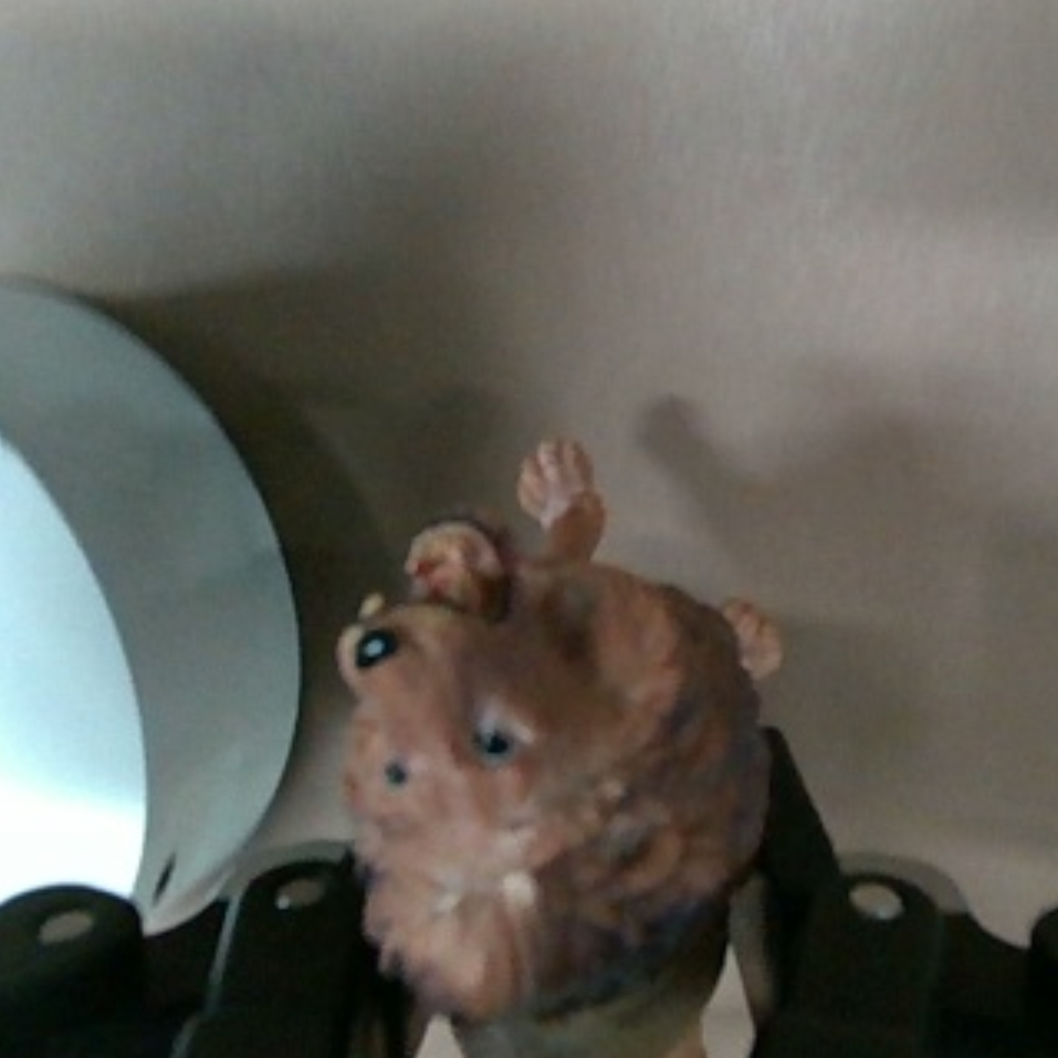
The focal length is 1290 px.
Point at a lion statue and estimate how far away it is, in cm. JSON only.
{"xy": [552, 794], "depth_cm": 10.2}
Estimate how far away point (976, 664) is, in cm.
17.5
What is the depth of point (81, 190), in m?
0.21
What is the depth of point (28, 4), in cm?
20.5
